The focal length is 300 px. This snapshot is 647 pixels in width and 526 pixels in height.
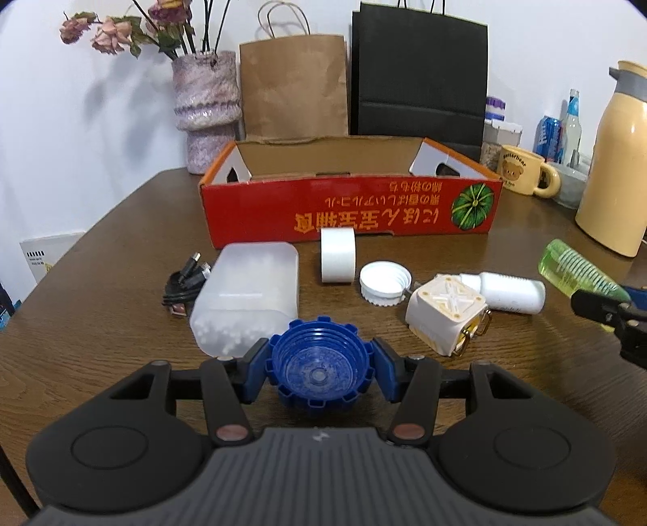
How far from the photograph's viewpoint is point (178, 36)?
375 mm

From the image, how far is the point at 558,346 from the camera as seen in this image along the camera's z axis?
181 millimetres

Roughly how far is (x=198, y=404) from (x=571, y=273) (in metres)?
0.27

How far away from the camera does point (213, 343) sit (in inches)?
6.52

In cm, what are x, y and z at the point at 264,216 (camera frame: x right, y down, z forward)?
(-5.5, -5.1, 28.5)

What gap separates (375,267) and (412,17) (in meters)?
0.48

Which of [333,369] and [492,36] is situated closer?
[333,369]

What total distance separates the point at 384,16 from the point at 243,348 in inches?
21.86

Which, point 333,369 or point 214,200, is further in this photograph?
point 214,200

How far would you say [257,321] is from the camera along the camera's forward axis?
16.7 cm

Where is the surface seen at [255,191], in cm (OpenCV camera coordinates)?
(-6.1, -7.2, 26.7)

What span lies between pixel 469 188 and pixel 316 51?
399mm

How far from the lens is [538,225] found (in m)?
0.36

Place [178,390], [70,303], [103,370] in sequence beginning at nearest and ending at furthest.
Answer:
[178,390] → [103,370] → [70,303]

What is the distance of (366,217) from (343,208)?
0.03 metres

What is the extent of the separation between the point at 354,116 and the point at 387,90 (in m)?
0.08

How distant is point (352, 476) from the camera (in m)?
0.05

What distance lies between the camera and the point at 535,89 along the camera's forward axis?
51.5 cm

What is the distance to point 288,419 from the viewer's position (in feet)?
0.50

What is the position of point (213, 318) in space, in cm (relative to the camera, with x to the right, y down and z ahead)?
(-6.2, 2.8, 16.5)

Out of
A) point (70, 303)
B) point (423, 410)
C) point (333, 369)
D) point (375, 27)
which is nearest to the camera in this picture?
point (423, 410)

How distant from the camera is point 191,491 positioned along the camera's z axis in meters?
0.04

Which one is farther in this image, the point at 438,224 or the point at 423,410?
the point at 438,224
